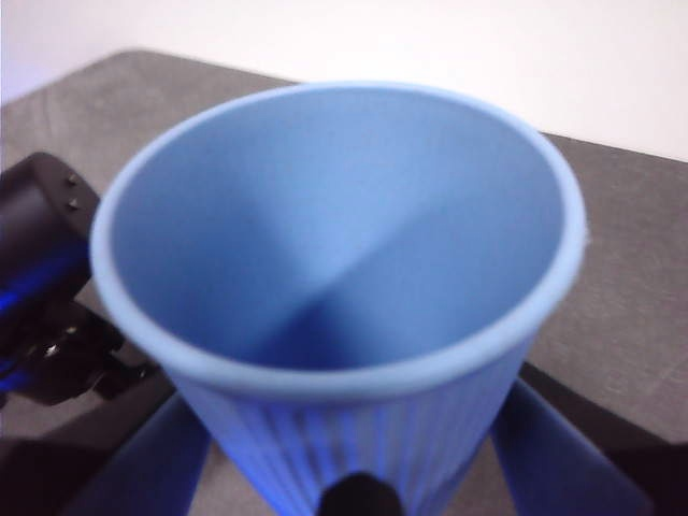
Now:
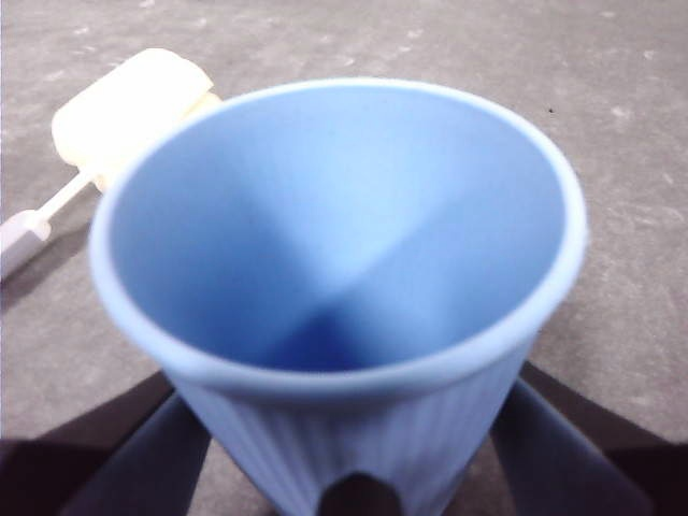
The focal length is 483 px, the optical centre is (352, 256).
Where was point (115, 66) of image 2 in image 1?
hidden
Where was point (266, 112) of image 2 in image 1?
moved
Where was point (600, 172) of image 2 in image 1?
hidden
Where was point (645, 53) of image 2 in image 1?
hidden
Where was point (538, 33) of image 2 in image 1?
hidden
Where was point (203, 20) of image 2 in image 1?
hidden
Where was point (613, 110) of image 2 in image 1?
hidden
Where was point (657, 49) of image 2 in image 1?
hidden
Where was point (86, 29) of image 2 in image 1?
hidden
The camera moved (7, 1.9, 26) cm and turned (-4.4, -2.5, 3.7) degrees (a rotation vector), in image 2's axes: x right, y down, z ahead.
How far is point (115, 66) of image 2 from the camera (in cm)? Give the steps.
Match in image 1: hidden, so can't triangulate
Estimated depth ≈ 35.9 cm
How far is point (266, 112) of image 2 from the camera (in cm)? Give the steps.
Match in image 1: it moved, so can't triangulate
Estimated depth ≈ 10.3 cm
